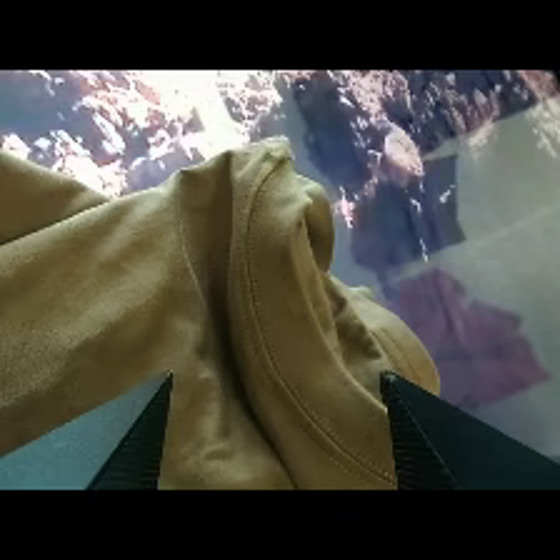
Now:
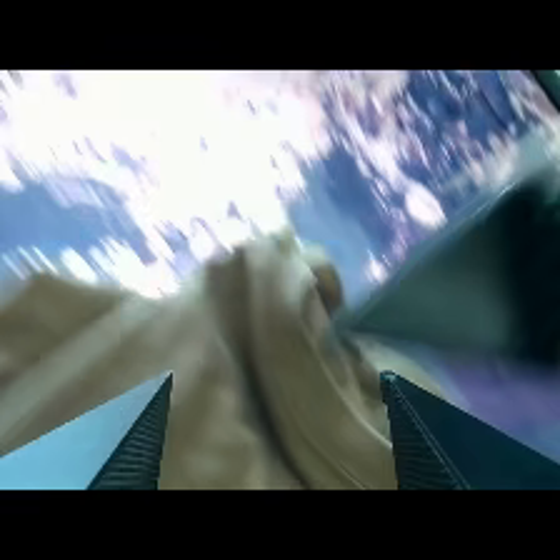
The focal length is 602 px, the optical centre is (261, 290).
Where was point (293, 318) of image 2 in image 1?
[278, 249]
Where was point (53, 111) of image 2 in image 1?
out of view
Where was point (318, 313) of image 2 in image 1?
[305, 248]
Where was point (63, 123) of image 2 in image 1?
out of view
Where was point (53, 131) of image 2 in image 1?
out of view
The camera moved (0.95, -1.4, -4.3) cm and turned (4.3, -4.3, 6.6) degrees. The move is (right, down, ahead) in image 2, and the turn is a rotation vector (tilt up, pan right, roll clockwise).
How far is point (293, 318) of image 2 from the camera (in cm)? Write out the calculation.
In image 1: (278, 249)
Lens distortion: small
Corrected for the turn = (278, 249) rotated by (-4.3, 4.3, -6.6) degrees = (321, 290)
Shift in x = 321 - 293 = 28 px
Pixels from centre = 321 - 261 = 60 px
Depth = (focal length × move right - pixels from centre × move ahead) / shift = (602 × 0.95 - 60 × (-4.3)) / 28 = (571.9 - (-258)) / 28 = 829.9 / 28 = 29.6 cm
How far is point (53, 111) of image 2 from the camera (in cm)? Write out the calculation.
In image 1: out of view, so can't triangulate
Estimated depth ≈ 36.4 cm
